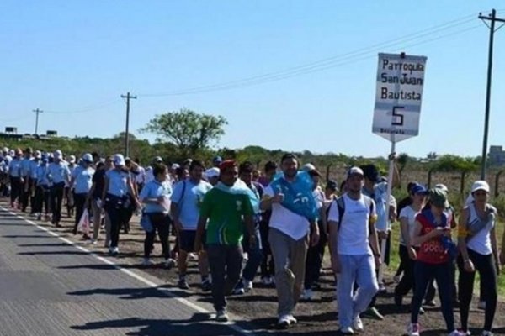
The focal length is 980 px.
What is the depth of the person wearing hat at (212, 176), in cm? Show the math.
Endpoints: (213, 167), (213, 185)
True size ≈ 27.0 cm
Size in pixels = 185 - 167 = 18 px
Depth = focal length * true size / size in pixels = 980 * 27.0 / 18 = 1470.0 cm
